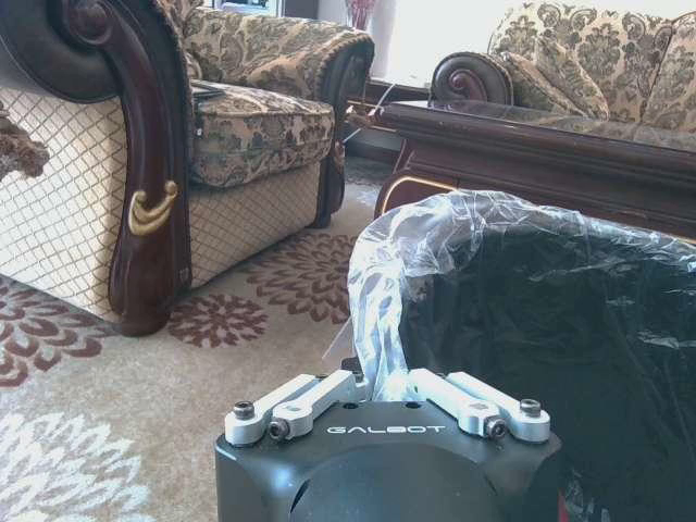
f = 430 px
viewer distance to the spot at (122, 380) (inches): 29.3
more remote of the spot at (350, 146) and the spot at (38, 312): spot at (350, 146)
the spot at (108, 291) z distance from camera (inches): 30.0
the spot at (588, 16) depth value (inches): 75.6
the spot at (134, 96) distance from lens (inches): 26.6
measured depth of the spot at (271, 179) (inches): 43.8
